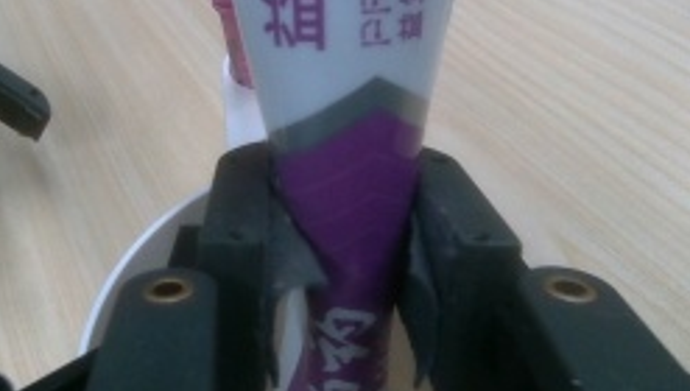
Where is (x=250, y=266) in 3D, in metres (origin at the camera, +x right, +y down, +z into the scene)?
(-0.011, 0.008, 0.072)

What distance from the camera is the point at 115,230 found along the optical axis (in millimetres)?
234

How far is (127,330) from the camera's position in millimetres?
60

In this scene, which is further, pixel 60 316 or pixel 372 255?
pixel 60 316

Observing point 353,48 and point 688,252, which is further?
point 688,252

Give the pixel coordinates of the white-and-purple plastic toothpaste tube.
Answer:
(342, 26)

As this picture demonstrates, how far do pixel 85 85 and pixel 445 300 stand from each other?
26.3 cm

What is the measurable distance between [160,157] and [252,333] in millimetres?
197

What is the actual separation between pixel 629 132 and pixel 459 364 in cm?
20.1

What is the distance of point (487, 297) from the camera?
7.6cm

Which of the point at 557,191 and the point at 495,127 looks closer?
the point at 557,191

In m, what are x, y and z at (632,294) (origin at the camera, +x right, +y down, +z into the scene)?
(0.091, 0.031, 0.207)

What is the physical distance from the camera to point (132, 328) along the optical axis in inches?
2.41

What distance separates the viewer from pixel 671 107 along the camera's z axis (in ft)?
0.841

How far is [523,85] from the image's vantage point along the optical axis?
10.55 inches

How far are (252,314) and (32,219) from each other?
0.204 meters

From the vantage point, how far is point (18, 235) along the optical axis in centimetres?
23.5

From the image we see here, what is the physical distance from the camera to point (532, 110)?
259 mm
